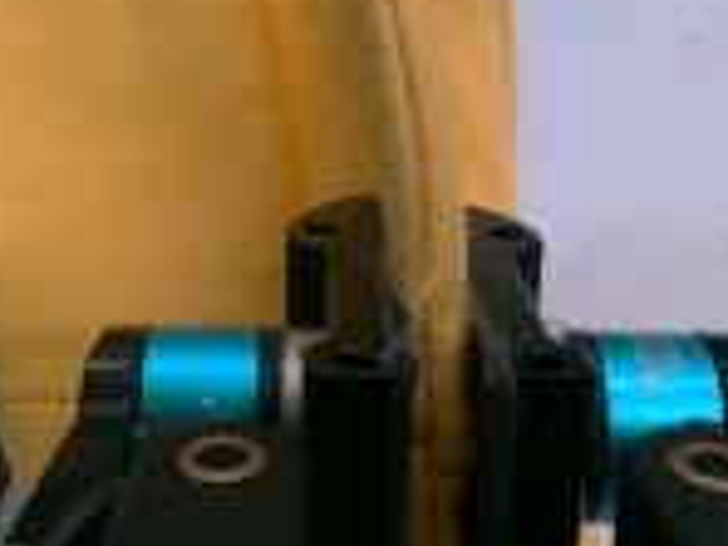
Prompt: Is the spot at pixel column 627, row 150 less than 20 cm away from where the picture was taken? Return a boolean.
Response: false

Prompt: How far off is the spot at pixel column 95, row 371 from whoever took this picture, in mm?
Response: ~86 mm

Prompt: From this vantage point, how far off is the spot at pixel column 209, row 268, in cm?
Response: ~16.4 cm

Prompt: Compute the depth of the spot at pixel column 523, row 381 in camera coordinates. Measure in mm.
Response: ~80 mm

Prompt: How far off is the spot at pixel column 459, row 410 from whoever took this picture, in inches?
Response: ~3.6 in

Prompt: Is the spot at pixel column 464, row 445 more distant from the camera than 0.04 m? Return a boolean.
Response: true

